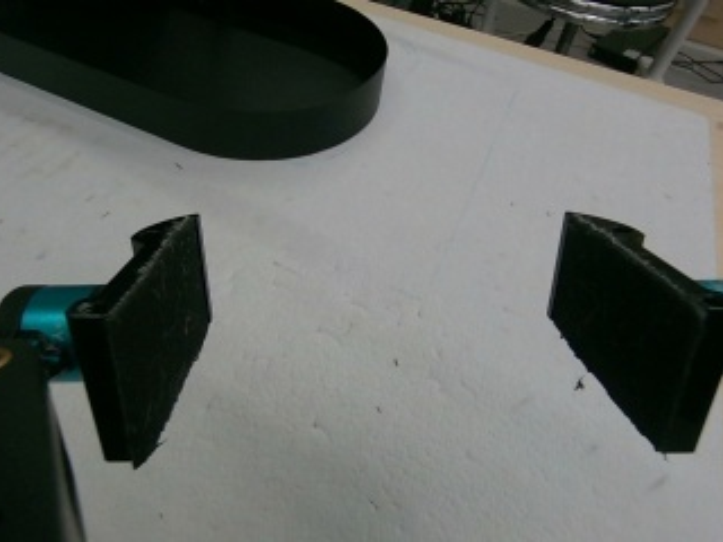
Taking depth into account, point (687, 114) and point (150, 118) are 13.8 inches apart.
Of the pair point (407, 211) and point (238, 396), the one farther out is point (407, 211).
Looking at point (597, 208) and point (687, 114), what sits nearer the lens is point (597, 208).
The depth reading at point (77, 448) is 6.1 inches.
